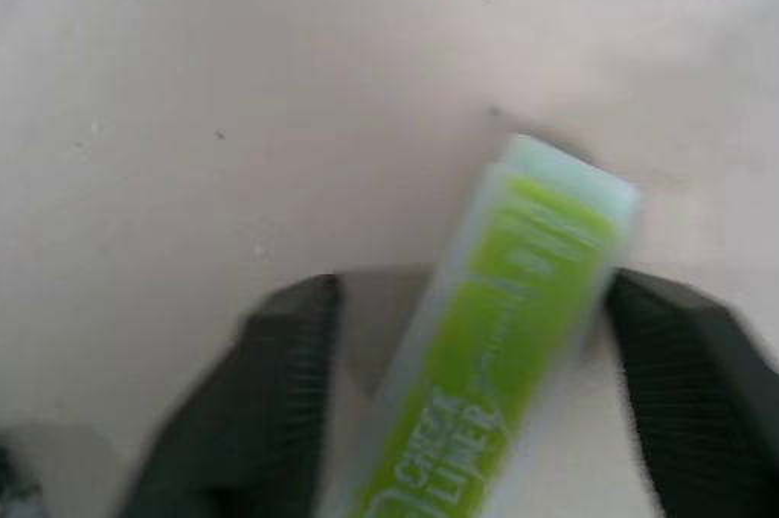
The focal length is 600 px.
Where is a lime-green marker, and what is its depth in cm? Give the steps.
Pixel: (480, 375)
Opposite edges: (393, 359), (525, 418)
Size in pixels = sqrt((525 - 393)^2 + (418 - 359)^2) = 145 px
Real size ≈ 2.2 cm
Distance from the camera = focal length * real size / size in pixels = 600 * 2.2 / 145 = 9.1 cm
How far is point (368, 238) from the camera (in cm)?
10.4
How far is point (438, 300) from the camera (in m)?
0.093
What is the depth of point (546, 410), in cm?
10.0
